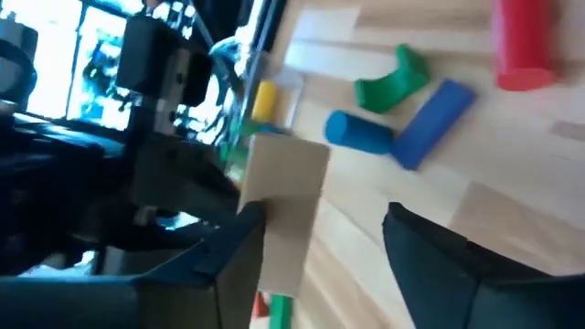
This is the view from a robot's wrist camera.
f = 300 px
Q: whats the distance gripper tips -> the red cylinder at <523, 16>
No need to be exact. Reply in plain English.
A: The red cylinder at <523, 16> lies roughly 7 inches from the fingertips.
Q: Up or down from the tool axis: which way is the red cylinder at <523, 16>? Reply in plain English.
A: In the gripper's own frame, pointing straight at the red cylinder at <523, 16> requires the gripper to move up.
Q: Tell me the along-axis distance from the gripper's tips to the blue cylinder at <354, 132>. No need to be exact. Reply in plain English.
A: Along the tool axis, the blue cylinder at <354, 132> sits beyond the tool tip by 6 inches.
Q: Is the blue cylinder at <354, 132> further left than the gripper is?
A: no
